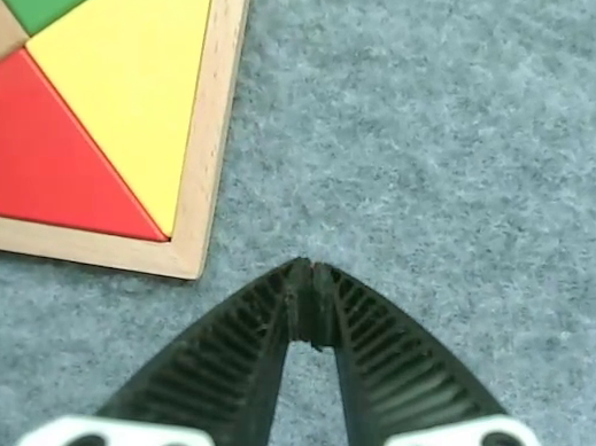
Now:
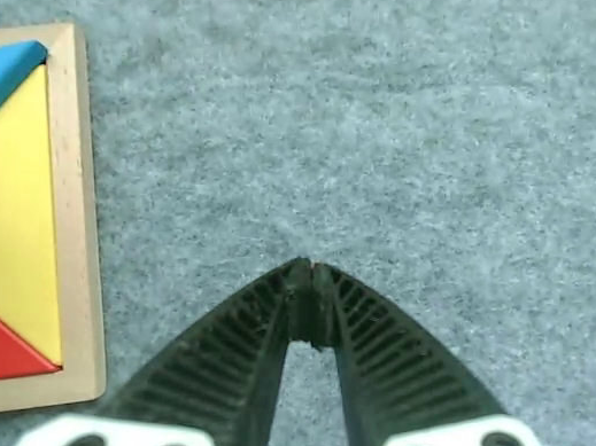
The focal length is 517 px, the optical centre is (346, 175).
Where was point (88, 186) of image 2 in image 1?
[236, 61]
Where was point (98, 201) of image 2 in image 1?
[239, 79]
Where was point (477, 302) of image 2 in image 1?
[591, 293]
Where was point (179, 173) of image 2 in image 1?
[330, 75]
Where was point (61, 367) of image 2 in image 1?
[169, 239]
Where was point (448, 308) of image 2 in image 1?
[560, 292]
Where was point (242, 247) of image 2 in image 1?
[374, 170]
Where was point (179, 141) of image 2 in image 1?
[339, 40]
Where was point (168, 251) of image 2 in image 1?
[300, 153]
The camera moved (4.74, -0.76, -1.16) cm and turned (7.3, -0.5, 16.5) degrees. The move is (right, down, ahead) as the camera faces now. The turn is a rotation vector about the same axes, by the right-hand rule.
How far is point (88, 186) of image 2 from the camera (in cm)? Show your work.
Same point in image 1: (236, 61)
Lens distortion: small
Corrected for the turn = (236, 61) rotated by (-7.3, 0.5, -16.5) degrees = (224, 162)
Parallax in x = 224 - 88 = 136 px
Pixels from centre = 224 - 346 = -122 px
Depth = (focal length · move right - pixels from centre · move ahead) / parallax = (517 · 4.74 - (-122) · (-1.16)) / 136 = (2450.58 - 141.52) / 136 = 2309.06 / 136 = 17.0 cm
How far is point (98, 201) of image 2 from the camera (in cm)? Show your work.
Same point in image 1: (239, 79)
Lens distortion: small
Corrected for the turn = (239, 79) rotated by (-7.3, 0.5, -16.5) degrees = (232, 178)
Parallax in x = 232 - 98 = 134 px
Pixels from centre = 232 - 346 = -114 px
Depth = (focal length · move right - pixels from centre · move ahead) / parallax = (517 · 4.74 - (-114) · (-1.16)) / 134 = (2450.58 - 132.24) / 134 = 2318.34 / 134 = 17.3 cm
